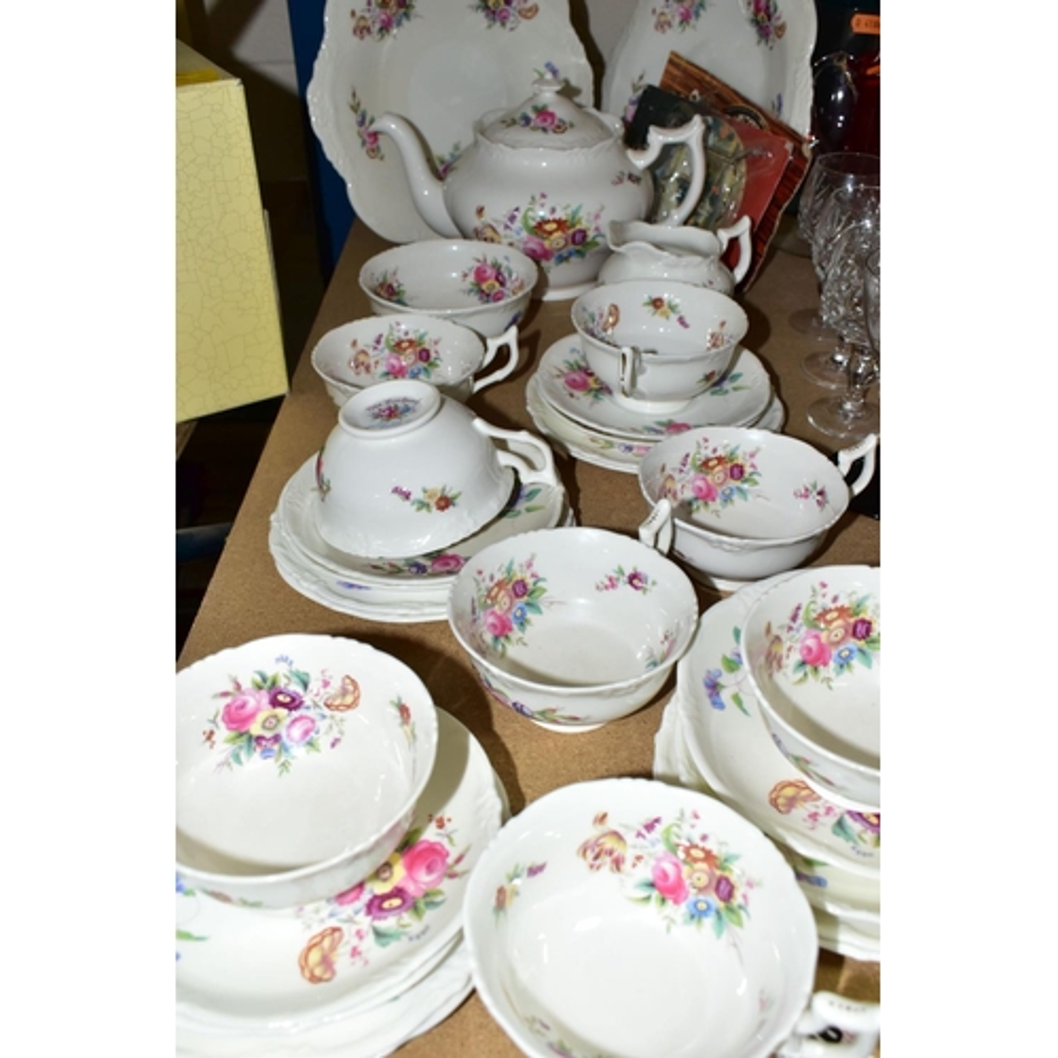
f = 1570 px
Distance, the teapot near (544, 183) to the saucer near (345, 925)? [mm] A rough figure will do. About 541 millimetres
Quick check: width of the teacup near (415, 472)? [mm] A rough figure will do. About 114 millimetres
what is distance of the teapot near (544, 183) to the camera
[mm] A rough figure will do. About 987 millimetres
